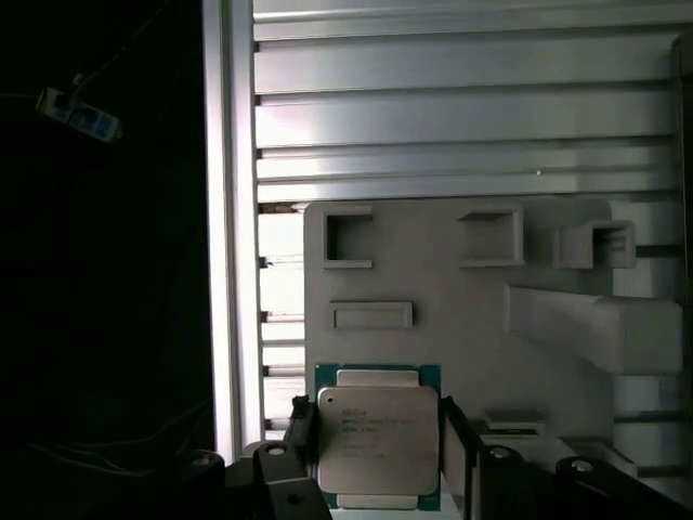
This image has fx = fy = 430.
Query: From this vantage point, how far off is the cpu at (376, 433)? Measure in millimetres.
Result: About 149 mm.
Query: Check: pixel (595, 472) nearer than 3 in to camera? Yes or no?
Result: no
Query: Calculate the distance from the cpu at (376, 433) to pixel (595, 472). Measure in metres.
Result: ~0.07 m
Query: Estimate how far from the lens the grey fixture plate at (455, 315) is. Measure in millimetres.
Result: It's about 302 mm away.
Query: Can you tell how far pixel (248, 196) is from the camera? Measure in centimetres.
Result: Its depth is about 31 cm.
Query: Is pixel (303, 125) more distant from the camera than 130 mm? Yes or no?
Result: yes
